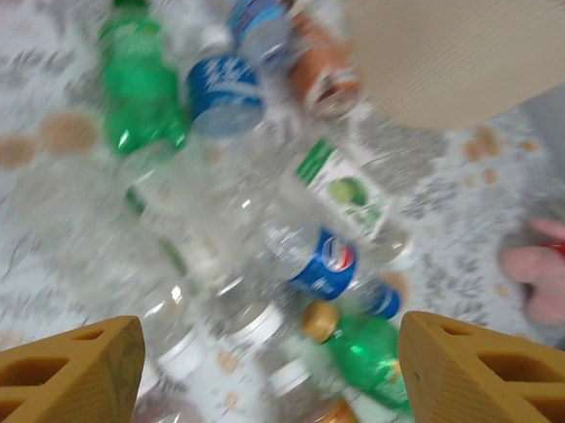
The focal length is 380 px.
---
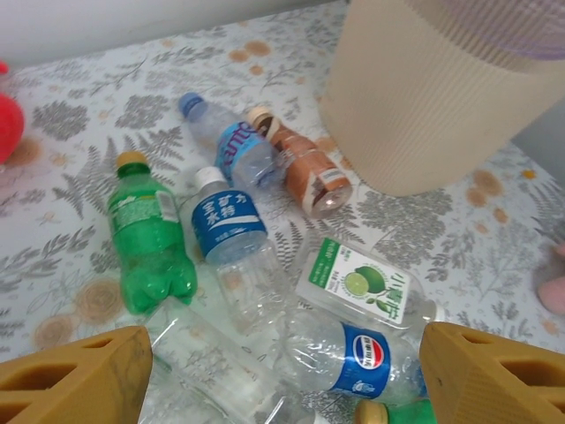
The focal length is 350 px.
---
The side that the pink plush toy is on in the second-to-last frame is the right.
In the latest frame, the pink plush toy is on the right.
